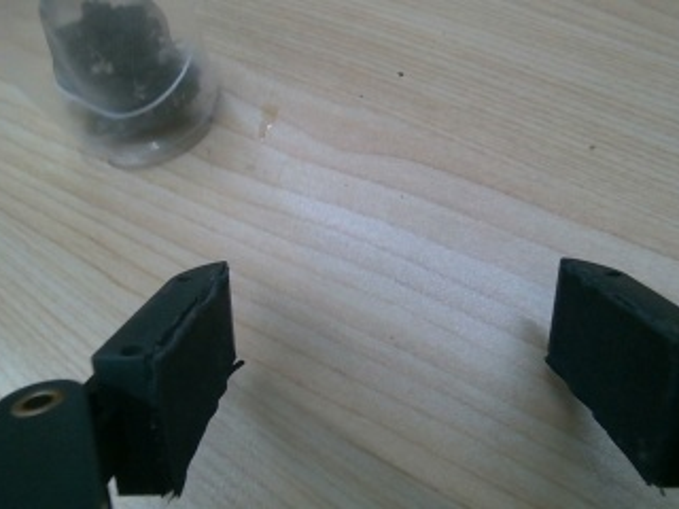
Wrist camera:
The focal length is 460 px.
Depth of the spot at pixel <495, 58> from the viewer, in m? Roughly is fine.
The camera is 0.15 m from the spot at pixel <495, 58>.
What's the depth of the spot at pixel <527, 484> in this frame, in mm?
Estimated at 92 mm.
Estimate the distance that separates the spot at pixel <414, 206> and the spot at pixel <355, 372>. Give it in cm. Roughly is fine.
My estimate is 5 cm.
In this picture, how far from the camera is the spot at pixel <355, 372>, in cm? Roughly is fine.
Close to 11 cm.
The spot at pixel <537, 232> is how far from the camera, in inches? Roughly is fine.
Maybe 5 in.
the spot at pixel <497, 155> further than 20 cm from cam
no
